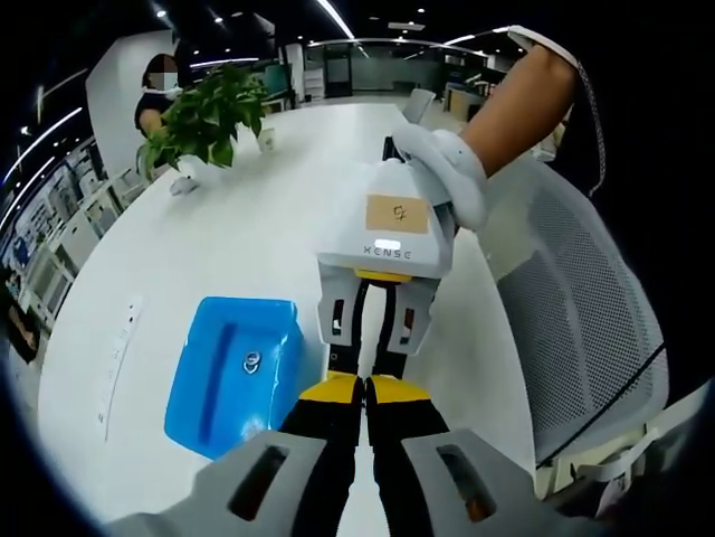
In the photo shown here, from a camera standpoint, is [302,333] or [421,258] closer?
[421,258]

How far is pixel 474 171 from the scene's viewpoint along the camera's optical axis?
0.090m

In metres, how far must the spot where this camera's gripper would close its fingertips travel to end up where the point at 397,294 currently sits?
0.064

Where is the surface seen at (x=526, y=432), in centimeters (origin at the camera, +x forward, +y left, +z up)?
(15.7, -17.3, -17.2)

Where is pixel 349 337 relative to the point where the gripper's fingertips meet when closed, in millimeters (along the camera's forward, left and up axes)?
(48, 13, 10)

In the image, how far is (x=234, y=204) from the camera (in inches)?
18.23

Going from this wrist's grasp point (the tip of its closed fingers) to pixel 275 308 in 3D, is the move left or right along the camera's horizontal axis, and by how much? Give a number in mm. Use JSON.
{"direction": "left", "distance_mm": 90}

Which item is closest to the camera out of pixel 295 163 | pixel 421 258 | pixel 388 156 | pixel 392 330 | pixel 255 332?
pixel 421 258

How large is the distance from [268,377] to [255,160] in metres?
0.679

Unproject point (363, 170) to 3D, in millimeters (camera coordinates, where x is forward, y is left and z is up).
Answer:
(101, -1, 45)

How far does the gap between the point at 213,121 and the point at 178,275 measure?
12.63 inches

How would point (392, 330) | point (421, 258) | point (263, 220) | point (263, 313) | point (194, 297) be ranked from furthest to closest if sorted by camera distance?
point (263, 220) > point (194, 297) > point (263, 313) > point (392, 330) > point (421, 258)

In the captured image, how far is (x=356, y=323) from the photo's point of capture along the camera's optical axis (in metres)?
0.169

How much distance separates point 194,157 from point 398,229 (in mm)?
677

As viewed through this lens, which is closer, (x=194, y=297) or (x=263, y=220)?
(x=194, y=297)

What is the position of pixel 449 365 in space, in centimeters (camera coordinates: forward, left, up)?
(22.4, -9.3, -10.2)

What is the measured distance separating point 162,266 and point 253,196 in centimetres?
25.7

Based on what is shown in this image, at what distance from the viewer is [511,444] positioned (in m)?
0.152

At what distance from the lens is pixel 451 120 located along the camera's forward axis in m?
3.924

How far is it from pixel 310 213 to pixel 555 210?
1.344ft

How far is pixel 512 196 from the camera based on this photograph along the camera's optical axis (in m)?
0.329

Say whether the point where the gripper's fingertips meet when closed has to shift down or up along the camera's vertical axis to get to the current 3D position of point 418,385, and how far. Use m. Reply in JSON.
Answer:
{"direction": "down", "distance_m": 0.058}

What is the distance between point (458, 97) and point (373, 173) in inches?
220.08

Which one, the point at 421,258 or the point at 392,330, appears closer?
the point at 421,258

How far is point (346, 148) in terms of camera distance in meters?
0.656

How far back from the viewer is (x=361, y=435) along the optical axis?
0.588 feet

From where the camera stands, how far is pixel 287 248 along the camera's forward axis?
352 mm
